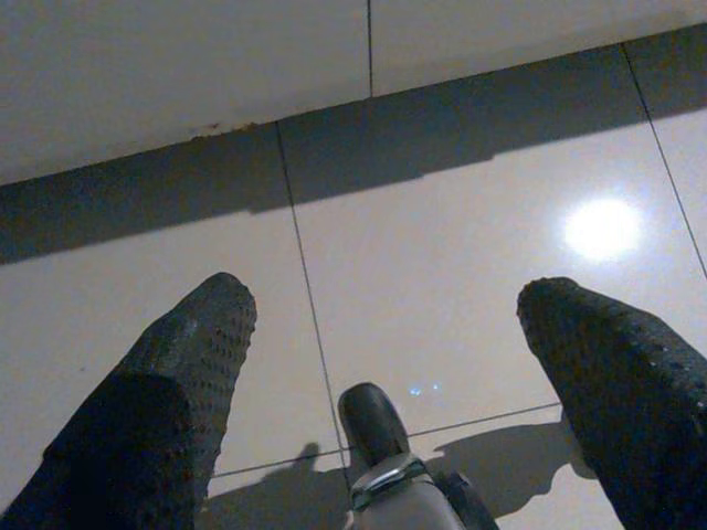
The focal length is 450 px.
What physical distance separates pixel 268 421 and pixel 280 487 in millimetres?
91

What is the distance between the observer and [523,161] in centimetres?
70.2

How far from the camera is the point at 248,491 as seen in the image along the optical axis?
2.054ft

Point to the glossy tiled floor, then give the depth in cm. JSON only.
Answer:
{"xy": [443, 275], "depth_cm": 67.4}

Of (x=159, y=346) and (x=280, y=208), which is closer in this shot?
(x=159, y=346)

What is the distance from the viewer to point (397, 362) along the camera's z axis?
0.653 m

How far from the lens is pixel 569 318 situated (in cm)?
8.5

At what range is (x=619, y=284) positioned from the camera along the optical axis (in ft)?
2.181

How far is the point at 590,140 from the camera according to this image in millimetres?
705

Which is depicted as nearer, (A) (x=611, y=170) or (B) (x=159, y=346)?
(B) (x=159, y=346)

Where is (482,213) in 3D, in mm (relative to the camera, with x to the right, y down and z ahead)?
(186, -81, 689)

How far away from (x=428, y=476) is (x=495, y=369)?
38.2 cm

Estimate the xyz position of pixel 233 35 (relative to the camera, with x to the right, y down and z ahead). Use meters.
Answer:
(-0.130, -0.235, 0.452)

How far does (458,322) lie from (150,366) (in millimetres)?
622

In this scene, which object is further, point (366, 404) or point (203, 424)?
point (366, 404)

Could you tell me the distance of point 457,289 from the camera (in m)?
0.669

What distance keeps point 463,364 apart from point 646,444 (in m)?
0.605

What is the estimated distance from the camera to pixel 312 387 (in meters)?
0.651
